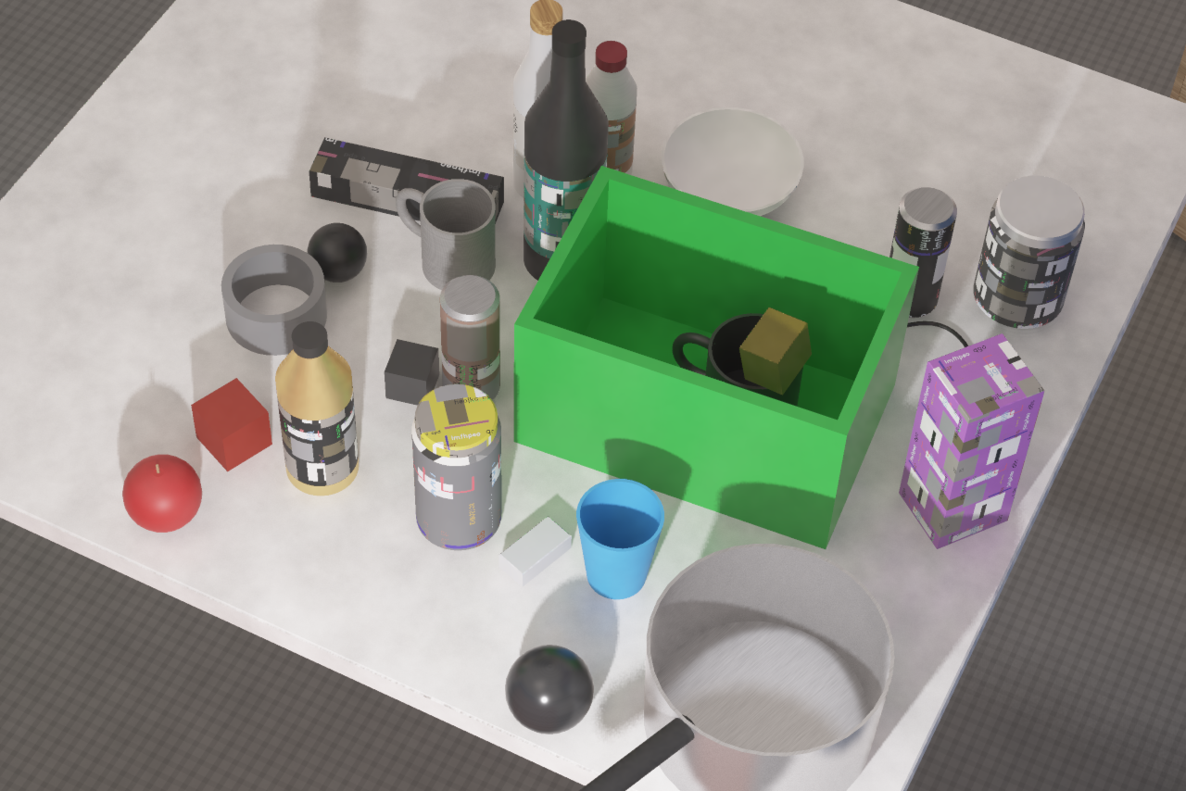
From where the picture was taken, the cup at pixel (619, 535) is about 217 cm away.
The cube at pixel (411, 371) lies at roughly 225 cm from the camera.
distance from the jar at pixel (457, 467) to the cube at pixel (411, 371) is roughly 20 cm
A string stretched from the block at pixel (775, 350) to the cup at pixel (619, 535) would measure 21 cm.
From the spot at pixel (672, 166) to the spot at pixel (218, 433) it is 54 cm.
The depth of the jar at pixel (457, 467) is 207 cm.
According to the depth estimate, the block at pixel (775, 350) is 216 cm from the camera.
